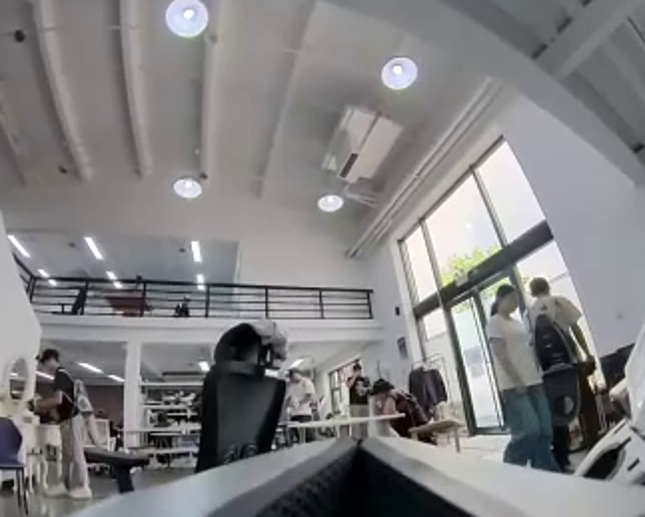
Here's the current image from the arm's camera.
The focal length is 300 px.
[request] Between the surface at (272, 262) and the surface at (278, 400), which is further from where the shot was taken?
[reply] the surface at (272, 262)
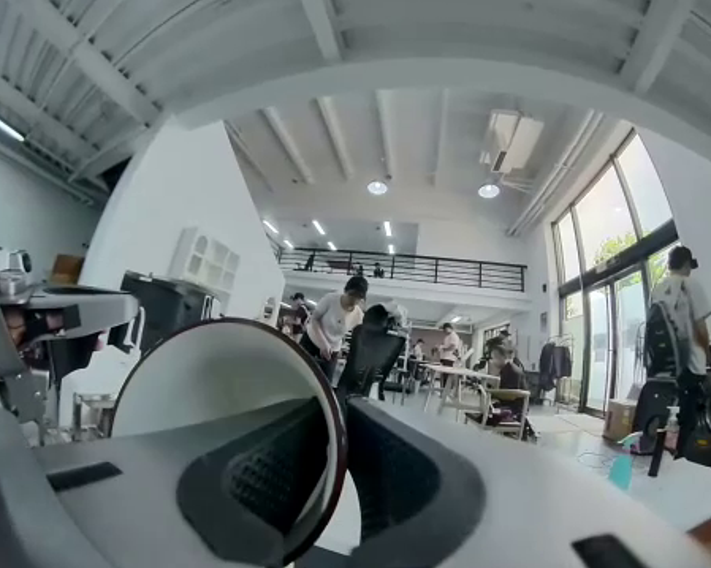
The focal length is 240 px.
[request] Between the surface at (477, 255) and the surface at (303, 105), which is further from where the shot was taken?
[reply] the surface at (477, 255)
